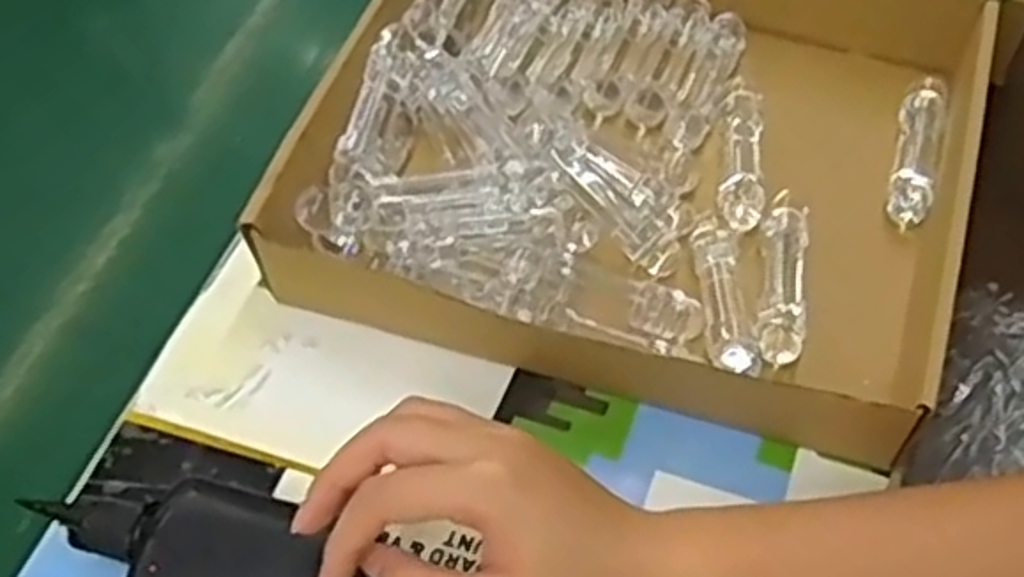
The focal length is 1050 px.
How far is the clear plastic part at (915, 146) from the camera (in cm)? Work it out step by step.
Edge pixels: (929, 77), (904, 233)
Physical size ≈ 8.2 cm
Size in pixels = √((929 − 904)² + (233 − 77)²) = 158 px
Depth = focal length × physical size / size in pixels = 1050 × 8.2 / 158 = 54.5 cm
